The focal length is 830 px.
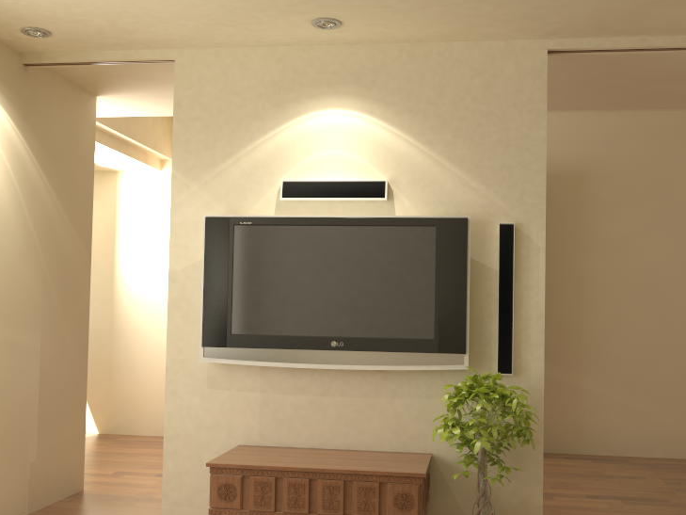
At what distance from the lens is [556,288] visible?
7.30m

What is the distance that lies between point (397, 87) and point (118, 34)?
1.46m

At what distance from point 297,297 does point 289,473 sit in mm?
902

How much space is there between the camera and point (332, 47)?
14.5ft

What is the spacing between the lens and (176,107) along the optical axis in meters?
4.53

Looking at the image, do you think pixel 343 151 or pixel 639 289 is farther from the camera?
pixel 639 289

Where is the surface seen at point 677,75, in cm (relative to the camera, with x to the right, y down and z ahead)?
(193, -105, 481)

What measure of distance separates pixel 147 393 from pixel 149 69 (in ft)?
12.5

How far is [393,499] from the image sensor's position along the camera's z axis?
3.68 metres

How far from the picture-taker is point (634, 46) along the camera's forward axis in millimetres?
4168

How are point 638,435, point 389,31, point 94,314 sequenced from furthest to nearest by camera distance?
point 94,314, point 638,435, point 389,31

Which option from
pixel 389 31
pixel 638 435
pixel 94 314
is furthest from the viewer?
pixel 94 314

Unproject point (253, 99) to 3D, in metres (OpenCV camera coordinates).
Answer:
(-0.47, -0.84, 4.47)

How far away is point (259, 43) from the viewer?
174 inches

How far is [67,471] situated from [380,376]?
229cm

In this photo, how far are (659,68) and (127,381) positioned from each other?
17.9 feet

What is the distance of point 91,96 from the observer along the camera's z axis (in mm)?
5560

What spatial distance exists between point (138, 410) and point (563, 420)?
3890 mm

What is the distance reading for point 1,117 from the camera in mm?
4521

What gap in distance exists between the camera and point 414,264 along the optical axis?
4.16 m

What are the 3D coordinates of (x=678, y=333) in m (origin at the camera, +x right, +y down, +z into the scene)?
(2.89, 0.66, 7.11)

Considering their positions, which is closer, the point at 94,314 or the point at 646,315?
the point at 646,315
